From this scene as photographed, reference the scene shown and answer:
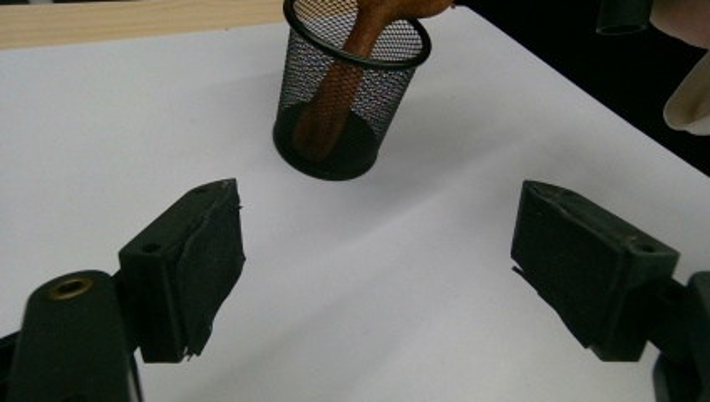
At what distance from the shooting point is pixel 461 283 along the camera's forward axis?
24.2cm

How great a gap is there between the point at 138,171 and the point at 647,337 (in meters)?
0.253

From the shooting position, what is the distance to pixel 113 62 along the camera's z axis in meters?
0.281

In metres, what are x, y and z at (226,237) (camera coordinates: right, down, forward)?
(-0.031, 0.009, 0.088)

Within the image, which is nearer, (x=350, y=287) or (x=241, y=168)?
(x=350, y=287)

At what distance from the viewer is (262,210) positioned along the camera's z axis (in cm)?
23.5

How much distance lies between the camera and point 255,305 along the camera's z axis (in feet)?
0.640

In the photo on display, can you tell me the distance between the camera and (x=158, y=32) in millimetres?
349

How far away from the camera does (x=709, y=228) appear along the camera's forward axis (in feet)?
1.207

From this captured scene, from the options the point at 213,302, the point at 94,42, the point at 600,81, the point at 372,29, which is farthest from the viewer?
the point at 600,81

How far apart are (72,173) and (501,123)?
1.210 feet

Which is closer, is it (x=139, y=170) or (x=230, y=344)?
(x=230, y=344)

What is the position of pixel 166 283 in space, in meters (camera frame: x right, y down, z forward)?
(-0.034, 0.015, 0.066)

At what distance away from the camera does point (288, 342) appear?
0.188m

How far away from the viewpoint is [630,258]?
0.217 feet

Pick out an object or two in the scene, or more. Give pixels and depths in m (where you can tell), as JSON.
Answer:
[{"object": "brush handle", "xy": [335, 92], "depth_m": 0.210}, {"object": "mesh cup", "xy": [352, 126]}]

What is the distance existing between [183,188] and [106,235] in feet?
0.163

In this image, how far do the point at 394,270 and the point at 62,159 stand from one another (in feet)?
0.700
